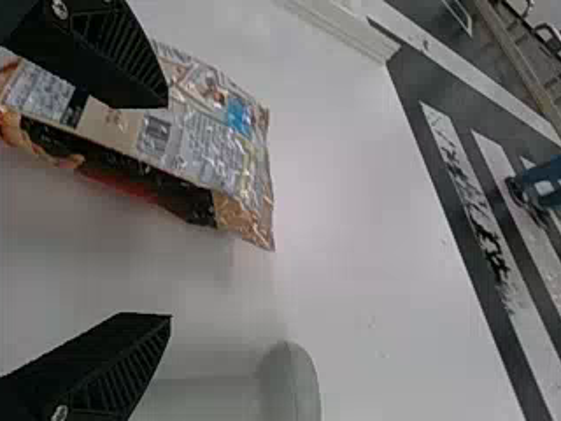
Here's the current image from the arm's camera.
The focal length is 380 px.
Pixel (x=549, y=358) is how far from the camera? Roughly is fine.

approx. 207 centimeters

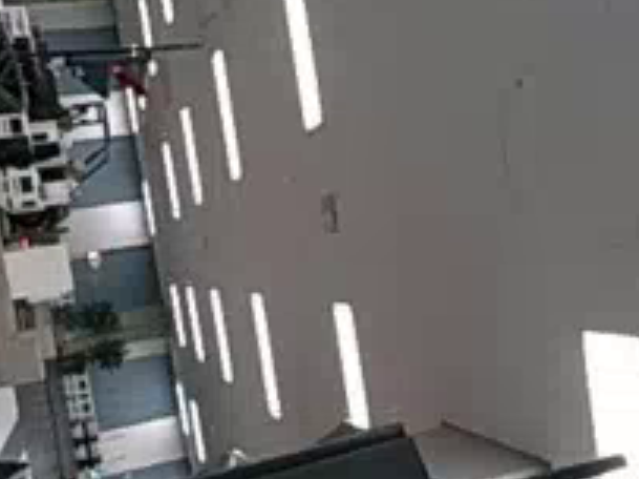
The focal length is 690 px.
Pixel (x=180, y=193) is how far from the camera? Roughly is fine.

approx. 1014 centimeters

